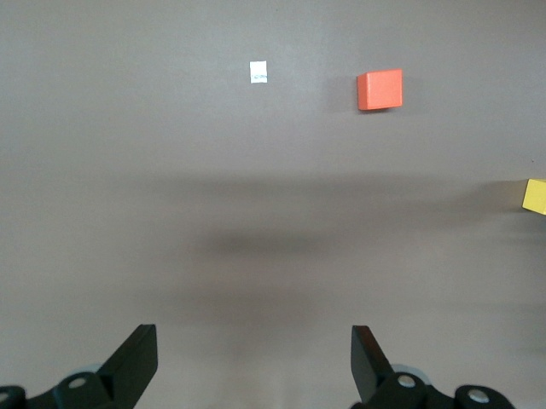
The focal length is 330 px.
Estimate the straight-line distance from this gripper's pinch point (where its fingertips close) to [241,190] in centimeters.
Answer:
38.1

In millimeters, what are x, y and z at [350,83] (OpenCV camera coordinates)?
(111, -186, 492)

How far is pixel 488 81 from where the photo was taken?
49.7 centimetres

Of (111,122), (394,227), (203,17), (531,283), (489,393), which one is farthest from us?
(531,283)

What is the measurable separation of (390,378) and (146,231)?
503 mm

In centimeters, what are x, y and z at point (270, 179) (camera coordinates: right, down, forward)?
(-0.8, -4.6, 52.8)

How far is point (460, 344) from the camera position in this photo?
627 mm

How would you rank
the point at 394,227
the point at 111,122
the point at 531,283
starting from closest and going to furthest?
the point at 111,122, the point at 394,227, the point at 531,283

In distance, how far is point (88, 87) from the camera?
1.579 ft

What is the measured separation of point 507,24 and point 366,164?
279 mm

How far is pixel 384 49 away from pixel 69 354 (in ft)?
2.458

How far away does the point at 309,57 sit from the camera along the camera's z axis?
480mm

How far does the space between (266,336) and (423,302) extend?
29.4 centimetres

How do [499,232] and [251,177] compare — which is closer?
[251,177]

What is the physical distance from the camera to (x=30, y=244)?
544 mm

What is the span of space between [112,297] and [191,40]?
44.4cm

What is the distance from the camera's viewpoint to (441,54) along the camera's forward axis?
1.588ft

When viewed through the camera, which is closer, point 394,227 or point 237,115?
point 237,115

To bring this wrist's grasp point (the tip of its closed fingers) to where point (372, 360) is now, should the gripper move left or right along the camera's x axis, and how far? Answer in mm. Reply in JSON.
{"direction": "right", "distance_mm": 45}

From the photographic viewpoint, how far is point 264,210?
0.542 meters

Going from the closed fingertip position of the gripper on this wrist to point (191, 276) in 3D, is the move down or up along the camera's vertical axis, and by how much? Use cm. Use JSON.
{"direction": "down", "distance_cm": 5.6}

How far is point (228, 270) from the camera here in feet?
1.865

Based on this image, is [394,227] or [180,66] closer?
[180,66]

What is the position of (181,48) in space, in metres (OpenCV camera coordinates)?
(-0.135, -0.229, 0.472)

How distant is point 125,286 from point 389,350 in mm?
498

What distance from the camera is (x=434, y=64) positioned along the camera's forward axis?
488 millimetres

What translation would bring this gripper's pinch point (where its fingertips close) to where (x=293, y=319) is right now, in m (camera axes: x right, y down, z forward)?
(0.042, 0.139, 0.435)
